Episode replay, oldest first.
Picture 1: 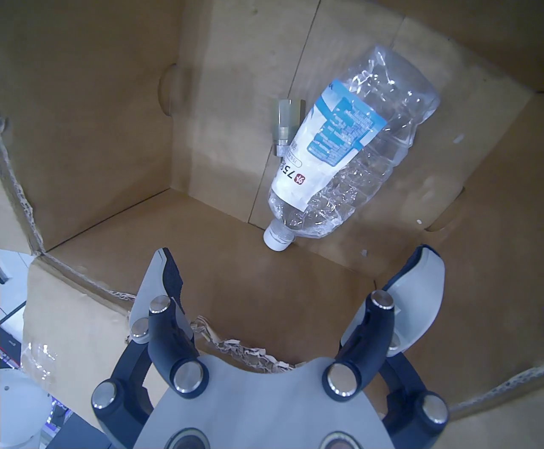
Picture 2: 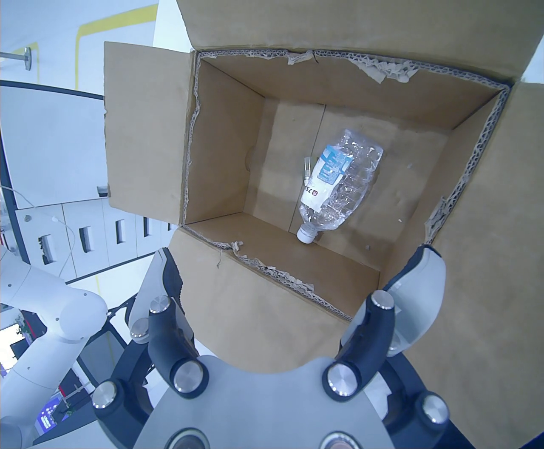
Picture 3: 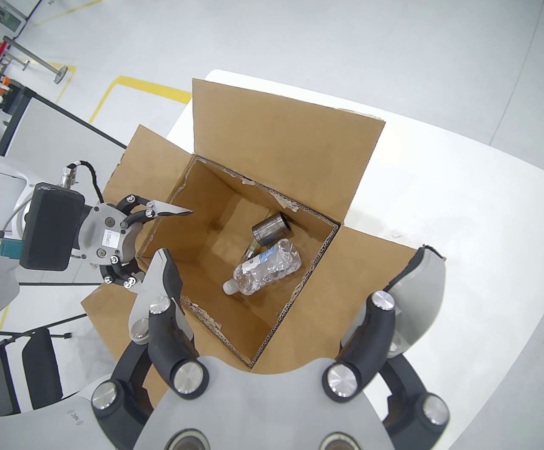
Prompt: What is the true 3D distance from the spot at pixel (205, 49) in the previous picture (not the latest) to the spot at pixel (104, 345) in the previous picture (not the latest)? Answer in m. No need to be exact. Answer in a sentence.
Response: The distance is about 1.90 meters.

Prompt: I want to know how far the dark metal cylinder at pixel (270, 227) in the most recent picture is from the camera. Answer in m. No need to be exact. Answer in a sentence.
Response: The depth is 0.43 meters.

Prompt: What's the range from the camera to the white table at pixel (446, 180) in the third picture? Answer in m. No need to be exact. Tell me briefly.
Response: Approximately 0.37 meters.

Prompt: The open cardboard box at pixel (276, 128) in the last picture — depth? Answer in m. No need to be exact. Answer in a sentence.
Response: It's roughly 0.27 meters from the lens.

